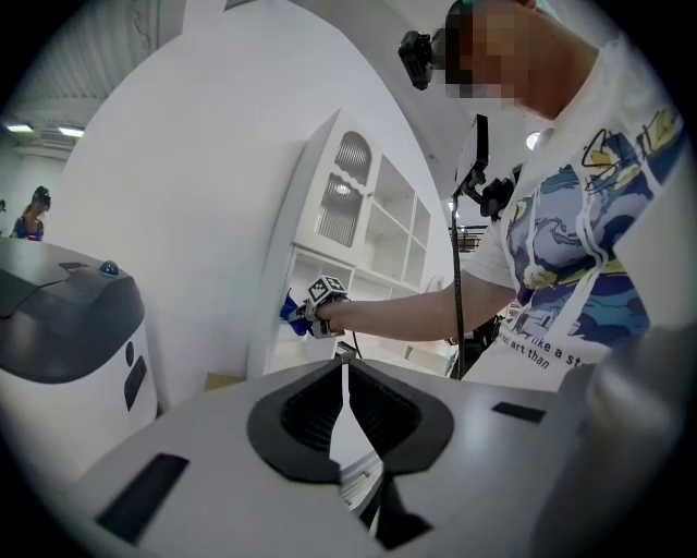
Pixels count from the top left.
* **farther target (the surface at (261, 256), the surface at (416, 269)):** the surface at (416, 269)
* **which farther the surface at (266, 391) or the surface at (247, 201):** the surface at (247, 201)
* **point-to-point distance the surface at (332, 216)–the surface at (261, 256):** 32.5 cm
* **distance from the surface at (266, 391) to the surface at (430, 136):** 519.6 cm
* **lens-to-surface at (430, 136) distance:** 306.9 cm
